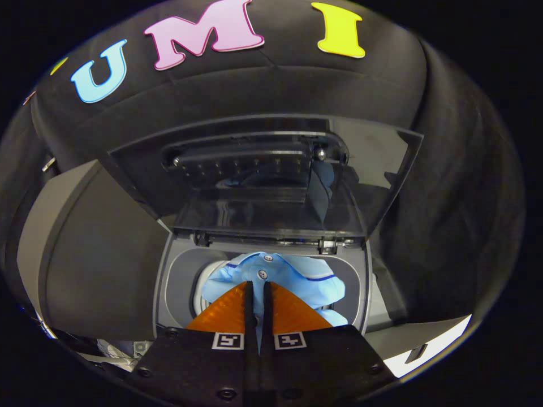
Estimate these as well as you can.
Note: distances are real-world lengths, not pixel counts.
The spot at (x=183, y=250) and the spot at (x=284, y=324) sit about 33.2 centimetres from each other.
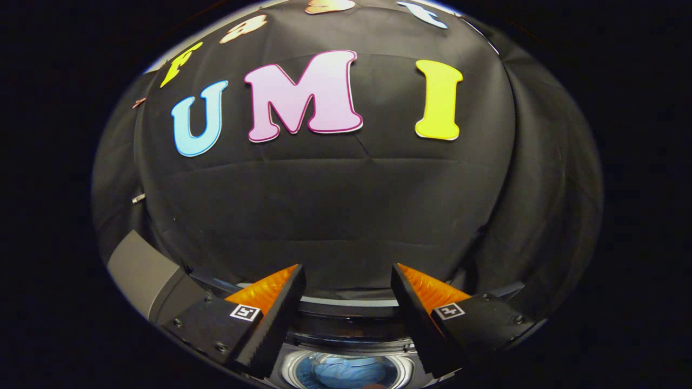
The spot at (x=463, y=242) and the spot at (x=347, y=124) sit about 77.9 centimetres from each other.
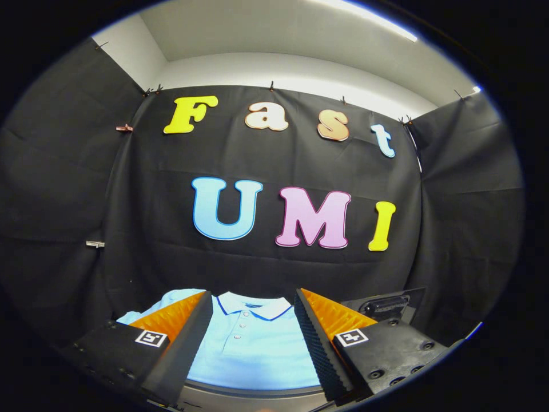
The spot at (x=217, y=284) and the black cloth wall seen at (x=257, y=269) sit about 21.7 centimetres from each other.
